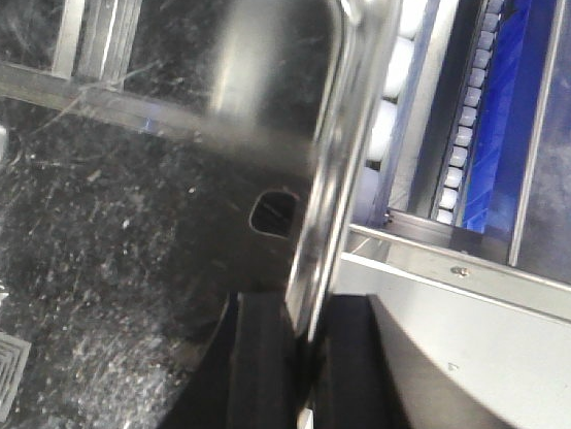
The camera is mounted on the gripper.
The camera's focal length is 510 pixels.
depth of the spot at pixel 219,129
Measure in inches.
6.1 inches
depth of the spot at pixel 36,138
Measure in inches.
6.5 inches
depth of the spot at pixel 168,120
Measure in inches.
6.2 inches
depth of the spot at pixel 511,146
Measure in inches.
10.0 inches
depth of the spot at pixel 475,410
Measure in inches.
2.9 inches
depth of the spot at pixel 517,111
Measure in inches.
10.1 inches
